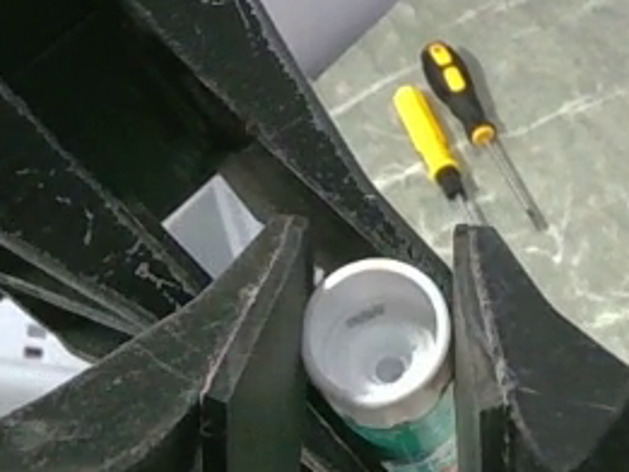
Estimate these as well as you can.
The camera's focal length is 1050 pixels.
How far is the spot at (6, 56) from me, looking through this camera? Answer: 0.152 meters
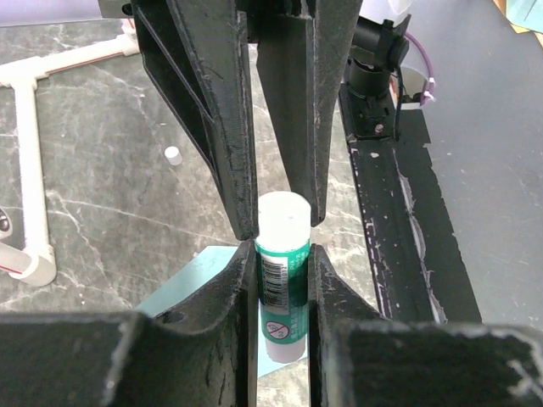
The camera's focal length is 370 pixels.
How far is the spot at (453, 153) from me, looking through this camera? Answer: 0.524 meters
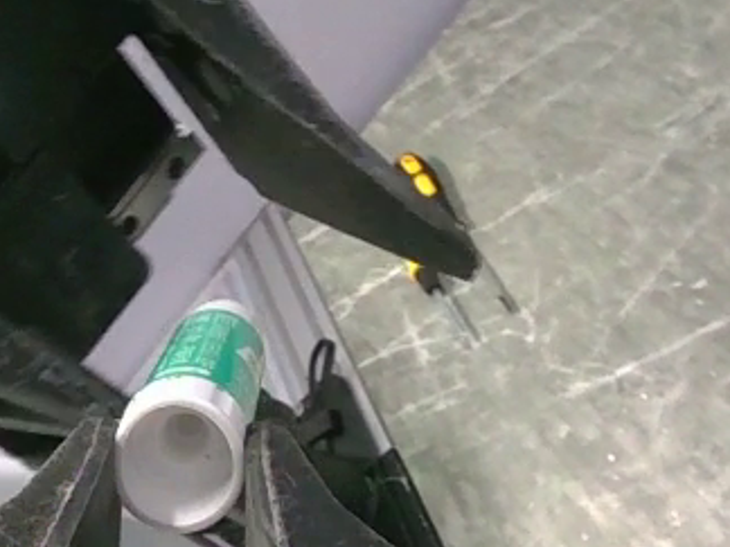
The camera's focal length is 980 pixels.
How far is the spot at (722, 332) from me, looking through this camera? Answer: 0.523 meters
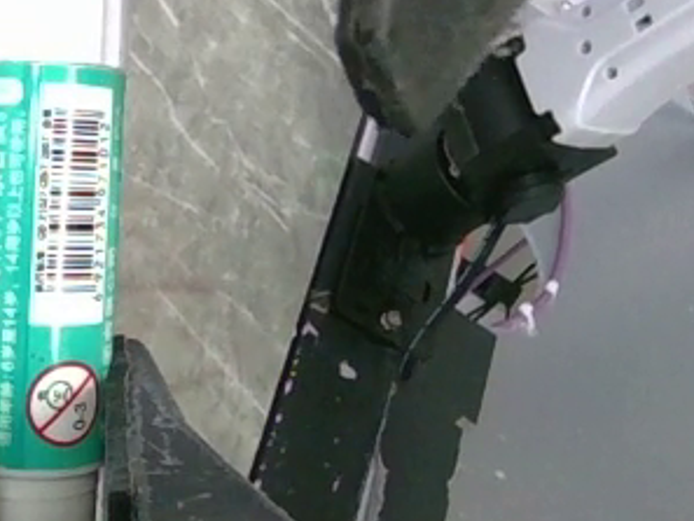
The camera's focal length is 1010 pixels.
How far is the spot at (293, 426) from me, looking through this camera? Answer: 0.569 meters
